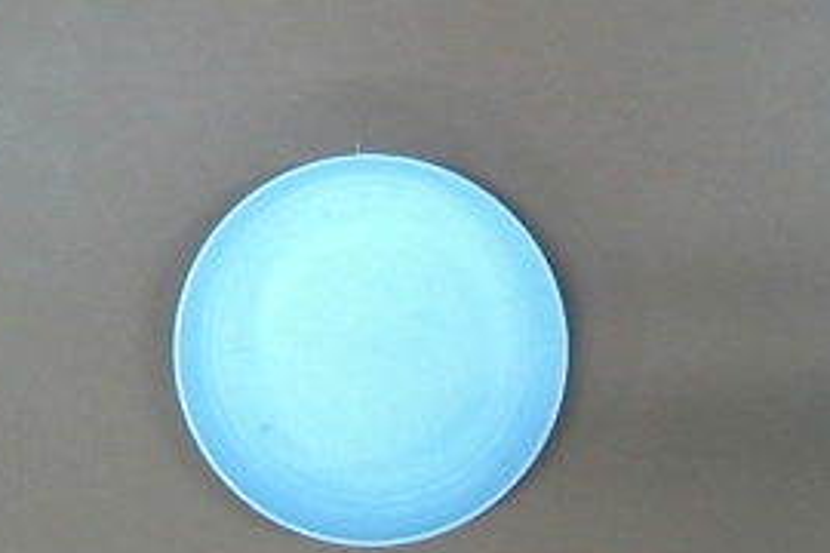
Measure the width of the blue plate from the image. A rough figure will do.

about 20 cm

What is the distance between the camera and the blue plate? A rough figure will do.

about 62 cm

